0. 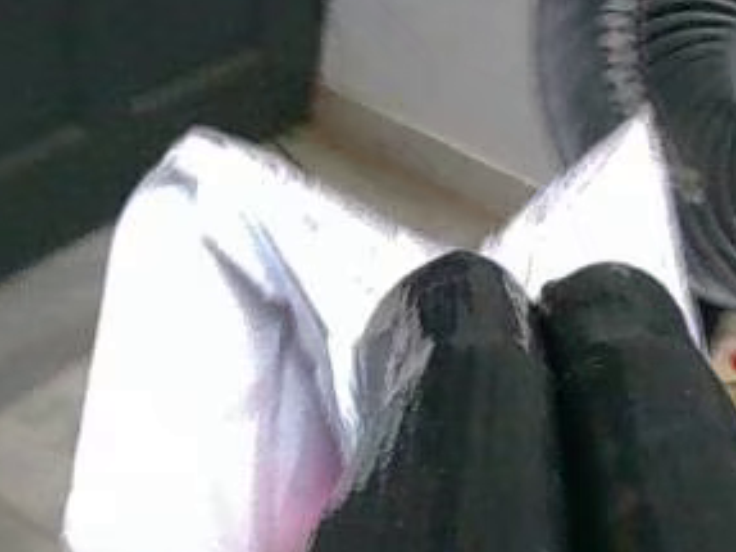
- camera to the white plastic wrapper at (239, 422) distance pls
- 113 millimeters.
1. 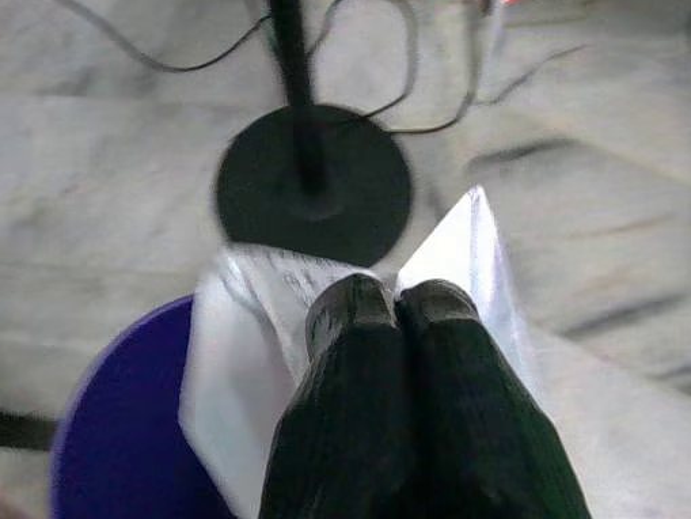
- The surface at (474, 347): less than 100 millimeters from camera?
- Yes.
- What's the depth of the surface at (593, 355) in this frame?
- 707 millimeters.
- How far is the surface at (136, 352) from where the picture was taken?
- 430 millimeters.
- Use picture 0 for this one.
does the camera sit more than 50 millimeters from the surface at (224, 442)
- Yes.
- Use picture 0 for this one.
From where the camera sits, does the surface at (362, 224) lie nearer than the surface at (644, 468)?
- No.
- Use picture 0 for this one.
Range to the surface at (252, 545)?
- 108 millimeters.
